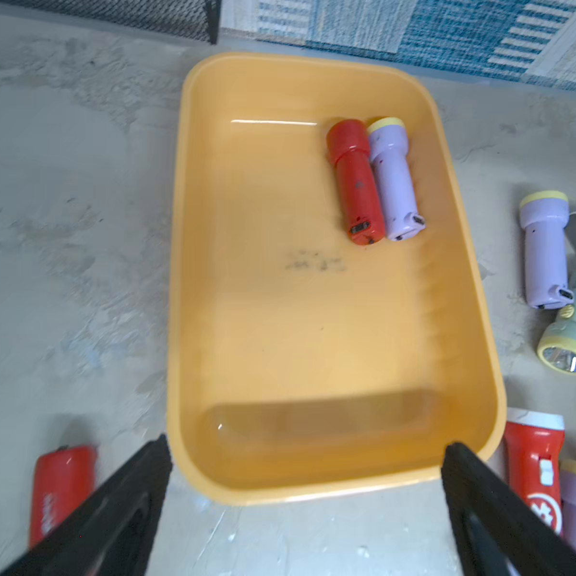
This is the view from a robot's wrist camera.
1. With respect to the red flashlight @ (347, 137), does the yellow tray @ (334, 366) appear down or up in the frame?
down
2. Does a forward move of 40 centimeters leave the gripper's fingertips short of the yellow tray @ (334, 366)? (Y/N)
N
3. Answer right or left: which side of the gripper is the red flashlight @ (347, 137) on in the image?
right
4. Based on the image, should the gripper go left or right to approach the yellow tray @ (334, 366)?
right
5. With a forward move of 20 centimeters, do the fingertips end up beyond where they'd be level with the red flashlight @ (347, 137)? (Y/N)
N
